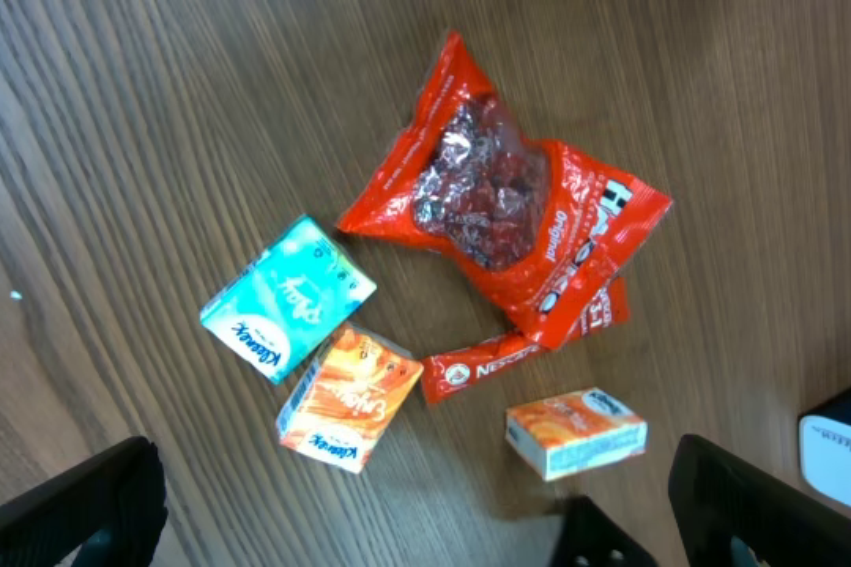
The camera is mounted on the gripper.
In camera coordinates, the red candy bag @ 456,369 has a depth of 318 mm.
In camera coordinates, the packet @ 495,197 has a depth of 267 mm.
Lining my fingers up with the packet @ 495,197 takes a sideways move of 41 mm to the right.
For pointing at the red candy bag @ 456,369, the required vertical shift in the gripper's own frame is down.
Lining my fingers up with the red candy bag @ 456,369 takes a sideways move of 24 mm to the right.
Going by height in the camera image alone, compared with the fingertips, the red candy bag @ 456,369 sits higher.
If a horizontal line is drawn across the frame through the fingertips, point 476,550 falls below it.
